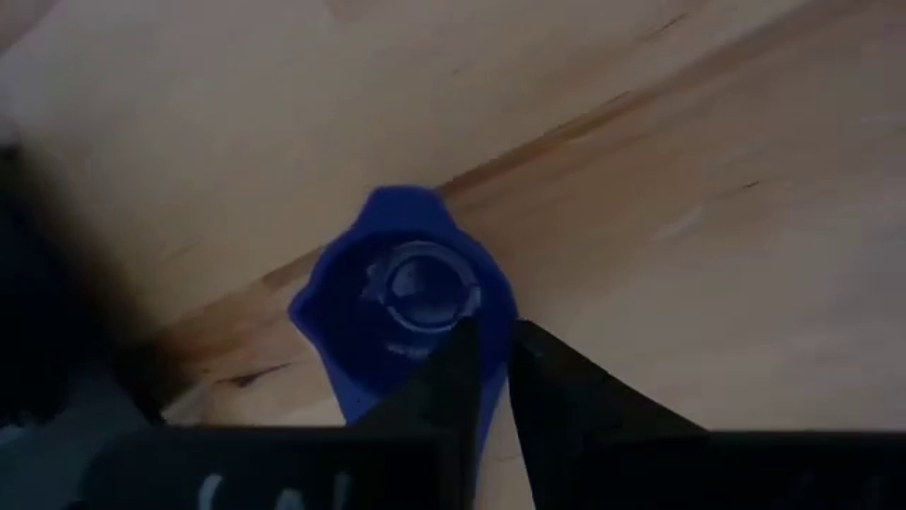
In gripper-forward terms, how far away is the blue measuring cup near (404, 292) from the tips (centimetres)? 1.8 cm
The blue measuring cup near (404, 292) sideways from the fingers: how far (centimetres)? 2.4 cm to the left
